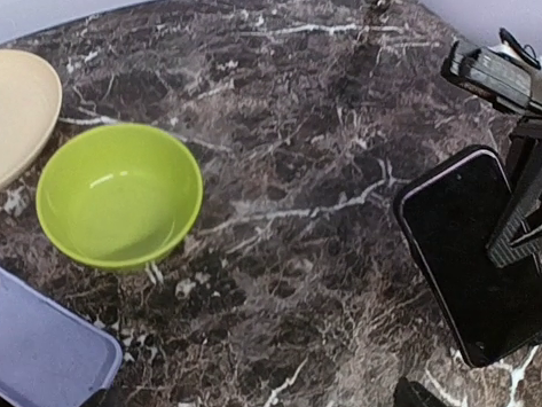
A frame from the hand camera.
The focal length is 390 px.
Q: Which of the green bowl located at [120, 194] and the phone case located at [20, 337] is at the front, depth-wise? Reply in plain English.
A: The phone case is the nearer one.
Q: What's the camera depth reading for point [13, 154]? Give it in cm. Reply in plain English.
A: Depth: 29.1cm.
Q: For this image, determine the depth of point [432, 386]. Give it in cm. Reply in plain English.
A: That's 26.0cm.
Q: How far from the camera would you say point [260, 231] is? Give it in cm. Reply in plain English.
A: Point [260, 231] sits about 30.6cm away.
Q: Say the depth of point [469, 170]. Give it in cm. Reply in plain English.
A: Its depth is about 21.0cm.
